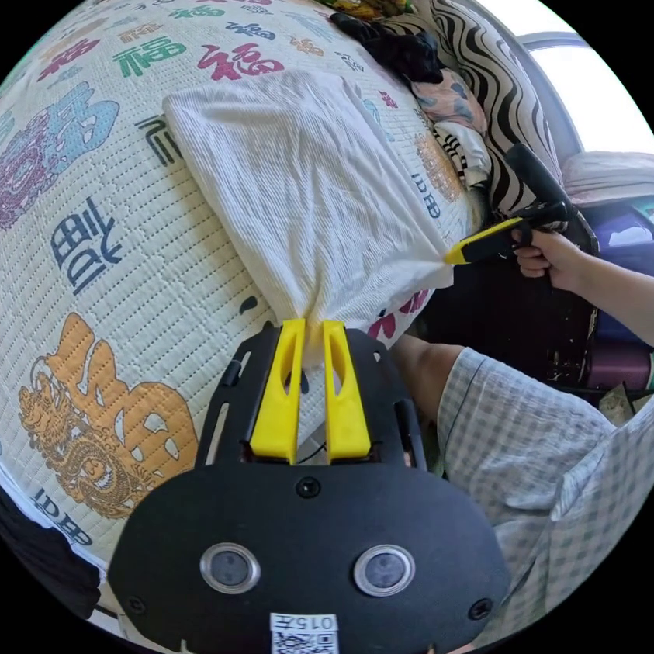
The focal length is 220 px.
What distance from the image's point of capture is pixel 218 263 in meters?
0.151

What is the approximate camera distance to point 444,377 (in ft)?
1.027

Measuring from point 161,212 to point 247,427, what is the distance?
0.534 ft

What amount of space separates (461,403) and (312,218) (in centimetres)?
30.6

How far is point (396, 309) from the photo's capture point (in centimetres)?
25.6

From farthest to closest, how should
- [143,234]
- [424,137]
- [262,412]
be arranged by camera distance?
[424,137], [143,234], [262,412]

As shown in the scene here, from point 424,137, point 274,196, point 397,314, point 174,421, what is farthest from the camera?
point 424,137

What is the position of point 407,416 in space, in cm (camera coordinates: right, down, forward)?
(2.9, 3.2, 7.2)

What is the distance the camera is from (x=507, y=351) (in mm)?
617

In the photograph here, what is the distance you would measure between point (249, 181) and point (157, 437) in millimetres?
224

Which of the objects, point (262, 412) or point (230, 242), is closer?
point (262, 412)

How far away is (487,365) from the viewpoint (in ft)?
0.915

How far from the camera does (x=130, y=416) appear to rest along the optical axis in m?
0.118

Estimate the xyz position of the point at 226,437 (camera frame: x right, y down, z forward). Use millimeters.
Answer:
(-33, 37, 62)

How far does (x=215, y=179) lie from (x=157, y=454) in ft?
0.739

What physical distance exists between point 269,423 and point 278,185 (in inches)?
7.28

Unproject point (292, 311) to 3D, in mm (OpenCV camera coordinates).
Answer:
(-28, -12, 173)

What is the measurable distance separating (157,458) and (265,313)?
0.519 feet

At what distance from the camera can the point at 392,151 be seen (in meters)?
0.249

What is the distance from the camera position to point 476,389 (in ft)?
0.880

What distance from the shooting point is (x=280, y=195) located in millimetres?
166

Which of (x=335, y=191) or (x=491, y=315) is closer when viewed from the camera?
(x=335, y=191)

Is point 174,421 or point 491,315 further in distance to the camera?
point 491,315
